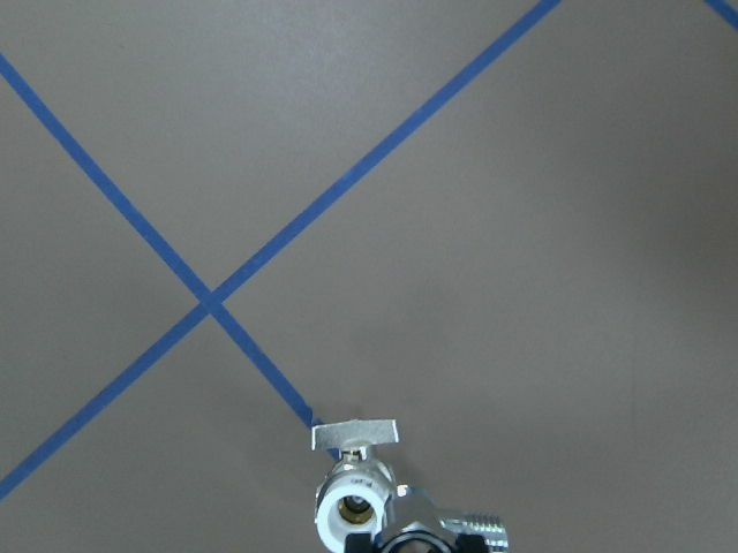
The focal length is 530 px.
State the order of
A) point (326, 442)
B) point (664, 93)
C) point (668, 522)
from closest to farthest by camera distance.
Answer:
point (326, 442)
point (668, 522)
point (664, 93)

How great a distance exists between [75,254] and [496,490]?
322 millimetres

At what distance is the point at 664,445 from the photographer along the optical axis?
0.332 metres

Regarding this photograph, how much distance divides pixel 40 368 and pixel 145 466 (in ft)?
0.325

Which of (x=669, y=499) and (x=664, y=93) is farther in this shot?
(x=664, y=93)

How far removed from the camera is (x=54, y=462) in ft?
1.159

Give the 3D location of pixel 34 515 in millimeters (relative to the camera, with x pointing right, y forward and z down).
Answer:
(-222, 350, 160)

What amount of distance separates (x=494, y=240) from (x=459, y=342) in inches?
2.82

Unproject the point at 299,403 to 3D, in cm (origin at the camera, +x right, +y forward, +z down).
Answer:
(-4.6, 34.8, 8.5)

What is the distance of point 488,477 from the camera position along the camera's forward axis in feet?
1.103

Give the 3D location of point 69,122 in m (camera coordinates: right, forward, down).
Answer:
(-0.214, 0.379, -0.109)

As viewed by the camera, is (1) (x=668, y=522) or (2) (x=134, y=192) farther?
(2) (x=134, y=192)

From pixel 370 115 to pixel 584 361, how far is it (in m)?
0.216

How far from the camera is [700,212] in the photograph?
0.346 meters

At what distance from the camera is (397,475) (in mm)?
340

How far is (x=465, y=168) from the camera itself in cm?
35.8

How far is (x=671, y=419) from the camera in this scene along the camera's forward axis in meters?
0.333

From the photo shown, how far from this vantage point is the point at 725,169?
0.348 m

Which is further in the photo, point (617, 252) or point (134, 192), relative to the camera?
point (134, 192)

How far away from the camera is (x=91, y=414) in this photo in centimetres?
35.5

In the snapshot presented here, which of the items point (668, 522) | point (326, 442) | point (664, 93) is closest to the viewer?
point (326, 442)

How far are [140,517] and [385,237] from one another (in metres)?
0.244

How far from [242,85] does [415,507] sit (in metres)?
0.309
